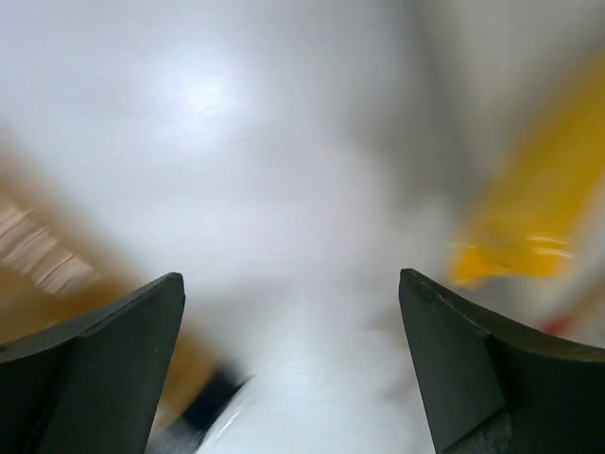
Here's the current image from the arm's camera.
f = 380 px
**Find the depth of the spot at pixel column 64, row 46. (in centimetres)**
17.4

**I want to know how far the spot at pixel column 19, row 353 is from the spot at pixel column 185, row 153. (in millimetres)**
144

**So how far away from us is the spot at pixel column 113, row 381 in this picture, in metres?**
0.093

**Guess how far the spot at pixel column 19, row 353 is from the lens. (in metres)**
0.072

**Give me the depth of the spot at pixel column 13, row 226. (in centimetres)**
14.8

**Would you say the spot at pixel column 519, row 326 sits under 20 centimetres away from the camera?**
Yes.

